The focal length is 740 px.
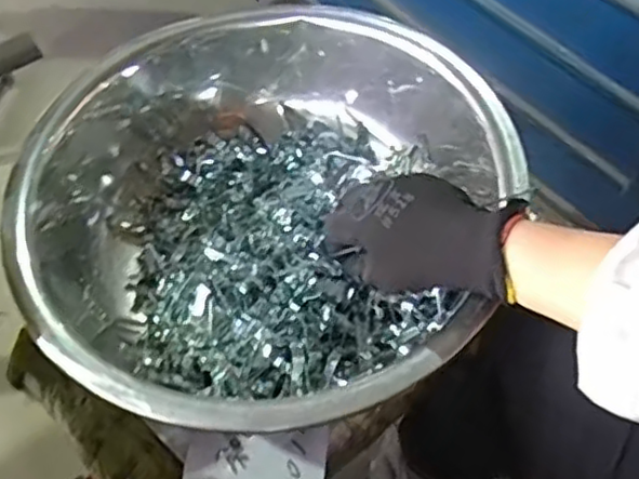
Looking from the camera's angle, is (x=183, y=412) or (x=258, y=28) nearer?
(x=183, y=412)

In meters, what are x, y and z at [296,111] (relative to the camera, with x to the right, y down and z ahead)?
(-0.022, -0.121, 0.696)

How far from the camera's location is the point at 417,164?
0.653m

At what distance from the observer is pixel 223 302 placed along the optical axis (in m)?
0.547

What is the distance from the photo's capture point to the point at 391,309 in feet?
1.821

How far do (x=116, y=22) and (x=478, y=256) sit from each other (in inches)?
63.69

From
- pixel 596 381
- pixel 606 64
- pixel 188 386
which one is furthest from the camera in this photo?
pixel 606 64

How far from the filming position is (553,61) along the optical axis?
100.3cm

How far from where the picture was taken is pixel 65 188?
2.106 feet

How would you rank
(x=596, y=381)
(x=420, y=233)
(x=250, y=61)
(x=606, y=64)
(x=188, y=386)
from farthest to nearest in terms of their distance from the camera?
(x=606, y=64)
(x=250, y=61)
(x=188, y=386)
(x=420, y=233)
(x=596, y=381)

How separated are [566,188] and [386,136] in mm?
554

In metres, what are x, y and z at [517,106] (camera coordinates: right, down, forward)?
(0.298, -0.201, 1.117)

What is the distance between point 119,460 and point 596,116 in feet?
2.485

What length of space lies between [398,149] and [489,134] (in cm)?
10.7

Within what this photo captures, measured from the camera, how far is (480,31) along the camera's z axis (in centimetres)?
109.7

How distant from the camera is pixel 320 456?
21.33 inches

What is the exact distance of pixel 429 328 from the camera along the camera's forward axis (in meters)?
0.534

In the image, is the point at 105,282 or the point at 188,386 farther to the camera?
the point at 105,282

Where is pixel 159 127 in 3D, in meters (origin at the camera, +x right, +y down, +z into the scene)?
(-0.152, -0.107, 0.691)

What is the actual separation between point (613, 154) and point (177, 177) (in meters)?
0.626

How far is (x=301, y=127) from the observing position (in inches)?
27.41

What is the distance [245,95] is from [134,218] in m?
0.158

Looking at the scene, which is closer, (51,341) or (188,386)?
(51,341)
